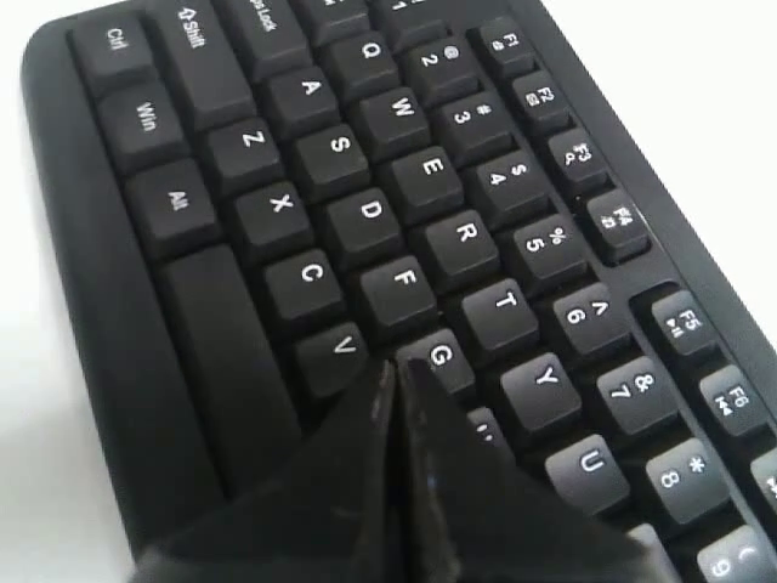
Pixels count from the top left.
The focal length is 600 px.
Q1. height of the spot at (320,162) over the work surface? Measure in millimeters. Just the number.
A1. 16

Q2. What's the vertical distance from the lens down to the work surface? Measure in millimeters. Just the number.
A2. 144

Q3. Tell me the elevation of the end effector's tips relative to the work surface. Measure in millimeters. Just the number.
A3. 21

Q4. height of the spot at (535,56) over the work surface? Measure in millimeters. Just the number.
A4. 16

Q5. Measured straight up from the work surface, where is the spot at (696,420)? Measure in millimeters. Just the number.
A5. 17

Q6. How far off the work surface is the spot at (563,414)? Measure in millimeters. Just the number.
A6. 18

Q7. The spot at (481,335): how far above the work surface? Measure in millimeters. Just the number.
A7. 18

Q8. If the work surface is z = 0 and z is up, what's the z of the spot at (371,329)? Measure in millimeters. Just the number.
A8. 16

